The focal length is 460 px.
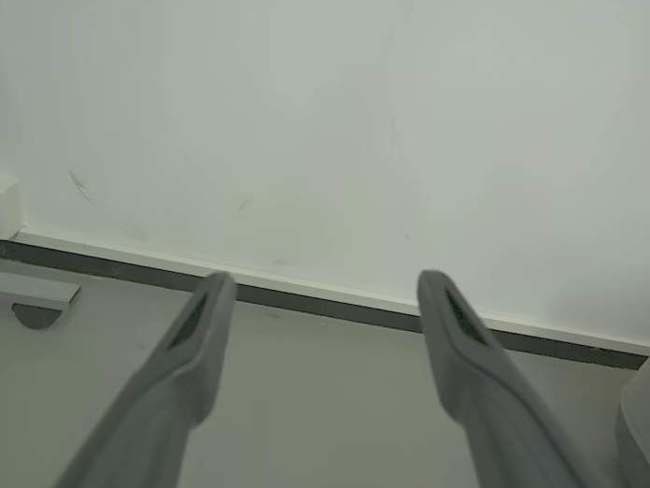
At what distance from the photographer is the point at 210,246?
30.99 inches

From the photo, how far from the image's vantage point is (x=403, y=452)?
652 millimetres

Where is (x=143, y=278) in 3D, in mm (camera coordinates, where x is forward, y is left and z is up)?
(816, 329, -62)

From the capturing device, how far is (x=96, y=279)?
31.79 inches

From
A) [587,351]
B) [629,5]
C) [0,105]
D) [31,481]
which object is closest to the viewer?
[31,481]

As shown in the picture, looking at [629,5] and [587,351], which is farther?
[587,351]

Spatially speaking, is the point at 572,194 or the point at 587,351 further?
the point at 587,351

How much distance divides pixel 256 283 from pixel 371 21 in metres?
0.46

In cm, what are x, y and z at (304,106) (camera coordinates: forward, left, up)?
(65.9, 2.9, 19.9)

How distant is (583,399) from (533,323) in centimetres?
15.6

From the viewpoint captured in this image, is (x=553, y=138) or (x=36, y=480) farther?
(x=553, y=138)

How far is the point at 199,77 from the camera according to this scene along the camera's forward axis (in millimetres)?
640

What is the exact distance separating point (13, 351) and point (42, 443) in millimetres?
169

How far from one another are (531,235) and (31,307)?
2.632 ft

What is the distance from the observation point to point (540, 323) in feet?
2.83

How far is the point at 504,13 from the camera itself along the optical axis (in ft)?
1.94

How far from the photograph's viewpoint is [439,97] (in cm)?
64.9

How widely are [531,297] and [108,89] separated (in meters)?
0.78

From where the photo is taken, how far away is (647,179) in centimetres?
70.5

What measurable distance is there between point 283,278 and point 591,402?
0.60m

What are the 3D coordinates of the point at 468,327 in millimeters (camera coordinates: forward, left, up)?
(91, -29, -17)

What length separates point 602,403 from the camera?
817mm

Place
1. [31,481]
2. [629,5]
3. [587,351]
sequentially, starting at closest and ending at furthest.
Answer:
[31,481], [629,5], [587,351]
